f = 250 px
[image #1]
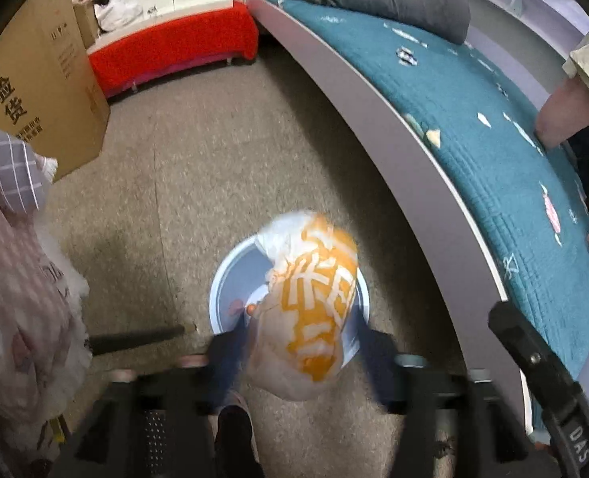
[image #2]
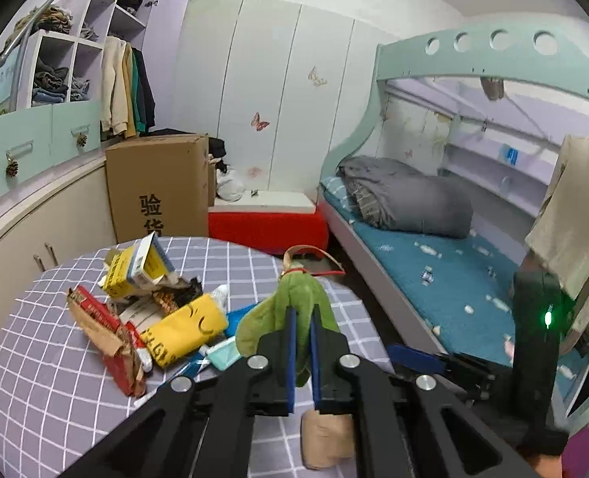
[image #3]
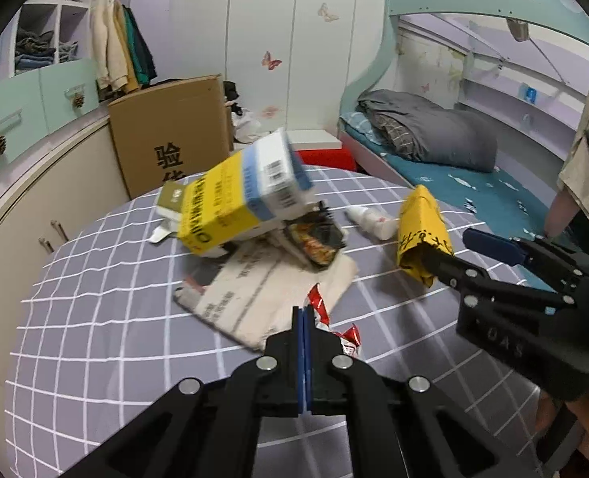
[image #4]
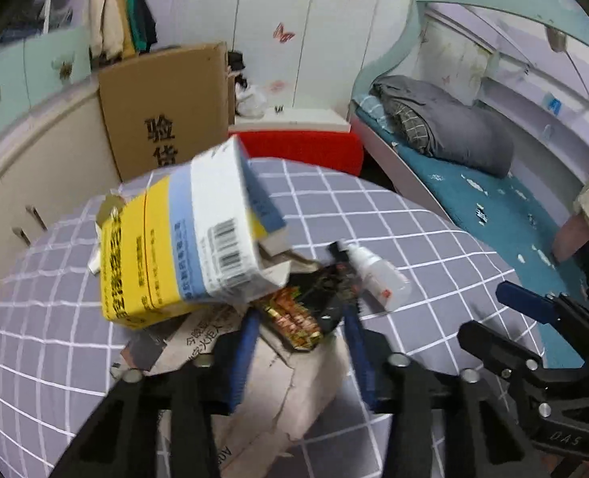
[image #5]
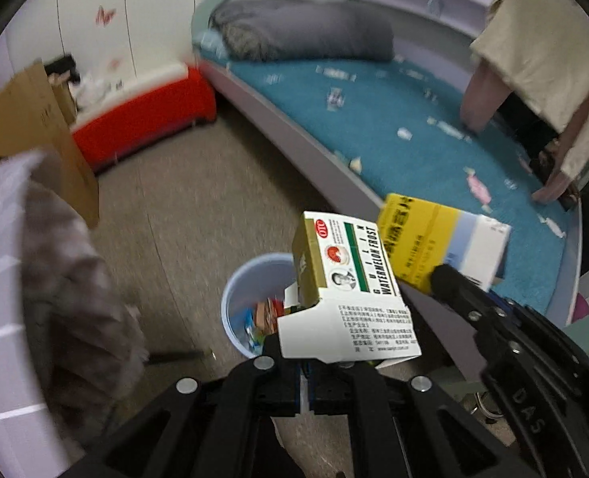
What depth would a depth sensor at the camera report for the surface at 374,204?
50.3 centimeters
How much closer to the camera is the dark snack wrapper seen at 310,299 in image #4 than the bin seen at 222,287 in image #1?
24.8 centimeters
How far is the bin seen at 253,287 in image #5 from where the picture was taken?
60.8 centimeters
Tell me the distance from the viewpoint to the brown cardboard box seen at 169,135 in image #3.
78.5 centimeters
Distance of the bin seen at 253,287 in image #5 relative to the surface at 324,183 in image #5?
32.9 centimeters
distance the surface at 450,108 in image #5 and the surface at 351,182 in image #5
76.5 centimeters
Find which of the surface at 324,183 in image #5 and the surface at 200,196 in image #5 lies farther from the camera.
the surface at 200,196 in image #5
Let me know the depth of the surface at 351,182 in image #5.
53.6 centimeters
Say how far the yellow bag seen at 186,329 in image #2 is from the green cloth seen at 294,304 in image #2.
16.3 centimeters
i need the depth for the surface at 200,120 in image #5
131.8 centimeters
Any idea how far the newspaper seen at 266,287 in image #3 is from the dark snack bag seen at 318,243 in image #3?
5.0 centimeters
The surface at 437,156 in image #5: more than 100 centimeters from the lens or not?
nope
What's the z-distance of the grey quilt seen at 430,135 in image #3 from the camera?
109.4 centimeters
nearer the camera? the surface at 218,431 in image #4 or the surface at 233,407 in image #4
the surface at 233,407 in image #4
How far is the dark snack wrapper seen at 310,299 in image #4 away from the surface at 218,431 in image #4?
8.3 centimeters
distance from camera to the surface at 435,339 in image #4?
14.5 centimeters
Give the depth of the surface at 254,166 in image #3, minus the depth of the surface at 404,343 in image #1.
-44.0 centimeters
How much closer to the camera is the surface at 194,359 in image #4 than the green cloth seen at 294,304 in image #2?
3.7 centimeters
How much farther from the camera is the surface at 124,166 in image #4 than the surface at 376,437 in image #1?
28.5 centimeters
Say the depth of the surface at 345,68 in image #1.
43.6 centimeters
